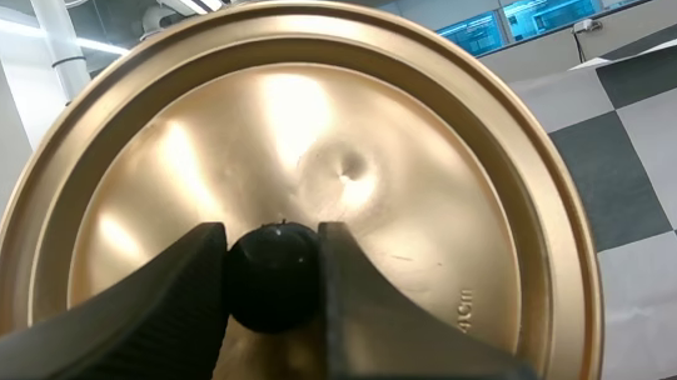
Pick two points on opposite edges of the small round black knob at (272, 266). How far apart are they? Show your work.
Real size ~ 2.6 cm
Opposite edges: (272, 225), (272, 333)
Size in pixels = 333 - 225 = 108 px
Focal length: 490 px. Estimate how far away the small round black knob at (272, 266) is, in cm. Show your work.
Depth = focal length * real size / size in pixels = 490 * 2.6 / 108 = 11.8 cm
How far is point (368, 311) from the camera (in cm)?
7.3
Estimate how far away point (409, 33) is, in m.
0.154
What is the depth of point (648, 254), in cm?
57.7
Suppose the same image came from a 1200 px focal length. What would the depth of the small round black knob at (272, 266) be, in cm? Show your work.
Depth = focal length * real size / size in pixels = 1200 * 2.6 / 108 = 28.9 cm
